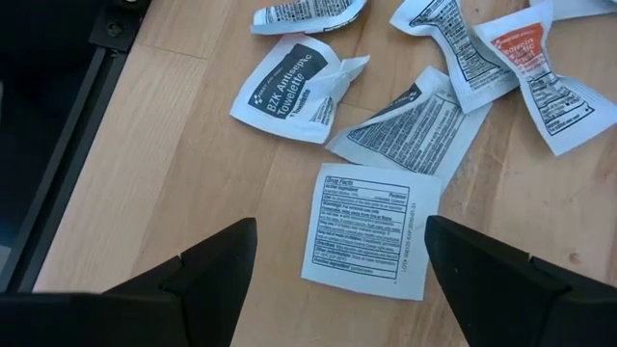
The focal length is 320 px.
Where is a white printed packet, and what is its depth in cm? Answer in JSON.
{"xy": [376, 203], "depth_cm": 12.6}
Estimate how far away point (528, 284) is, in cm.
6.2
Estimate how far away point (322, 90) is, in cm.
13.4
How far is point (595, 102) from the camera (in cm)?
12.3
